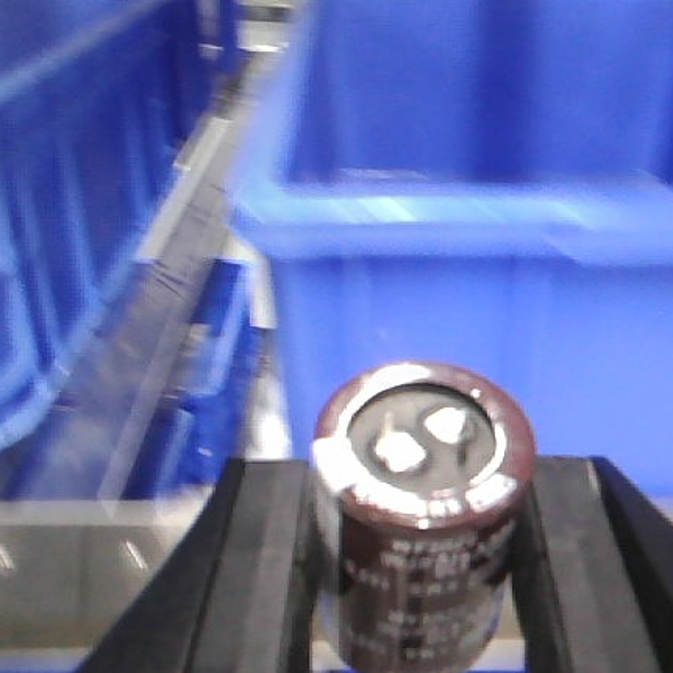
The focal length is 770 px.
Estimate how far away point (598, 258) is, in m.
0.28
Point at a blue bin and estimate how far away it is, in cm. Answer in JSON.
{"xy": [670, 344], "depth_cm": 31.1}
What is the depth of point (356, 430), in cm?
10.2
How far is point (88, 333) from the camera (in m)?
0.47
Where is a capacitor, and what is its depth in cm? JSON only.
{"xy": [423, 450], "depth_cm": 9.9}
